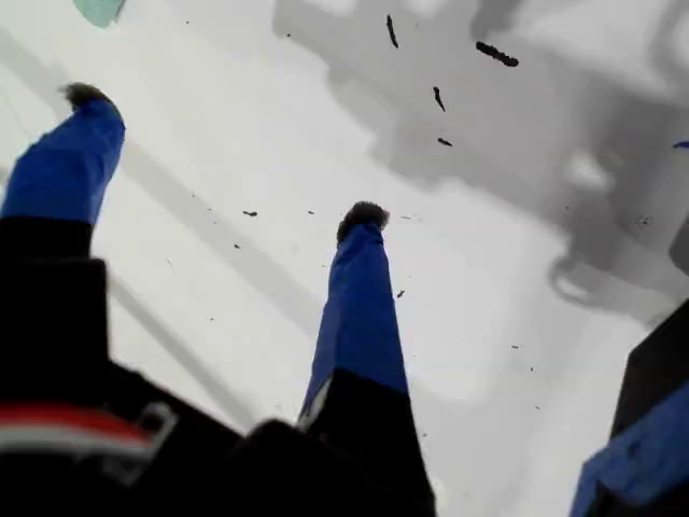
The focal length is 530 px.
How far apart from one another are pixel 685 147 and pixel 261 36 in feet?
0.507

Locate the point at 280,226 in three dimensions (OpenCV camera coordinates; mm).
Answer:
(-30, -16, 260)

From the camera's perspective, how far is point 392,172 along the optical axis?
211mm

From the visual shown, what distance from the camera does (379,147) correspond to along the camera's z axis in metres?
0.208

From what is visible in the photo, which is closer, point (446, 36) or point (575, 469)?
point (446, 36)

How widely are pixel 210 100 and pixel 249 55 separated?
0.119 ft

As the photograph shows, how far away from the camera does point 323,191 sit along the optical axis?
0.768 feet

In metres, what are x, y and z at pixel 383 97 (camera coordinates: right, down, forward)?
(0.016, -0.060, 0.197)

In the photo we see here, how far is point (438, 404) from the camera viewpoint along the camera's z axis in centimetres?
26.3

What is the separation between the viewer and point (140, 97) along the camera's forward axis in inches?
10.86

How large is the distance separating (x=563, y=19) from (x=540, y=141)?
0.037m

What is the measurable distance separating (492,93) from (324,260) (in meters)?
0.113

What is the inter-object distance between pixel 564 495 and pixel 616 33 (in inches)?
7.96

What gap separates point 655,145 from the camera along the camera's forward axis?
158mm

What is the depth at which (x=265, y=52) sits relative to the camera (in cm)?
21.5

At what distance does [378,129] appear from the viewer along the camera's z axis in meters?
0.204

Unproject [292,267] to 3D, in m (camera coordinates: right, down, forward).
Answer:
(-0.025, 0.004, 0.271)

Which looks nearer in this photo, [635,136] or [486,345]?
[635,136]

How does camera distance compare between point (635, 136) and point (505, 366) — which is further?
point (505, 366)

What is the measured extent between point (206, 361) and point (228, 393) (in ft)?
0.094

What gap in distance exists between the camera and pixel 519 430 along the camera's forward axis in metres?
0.243
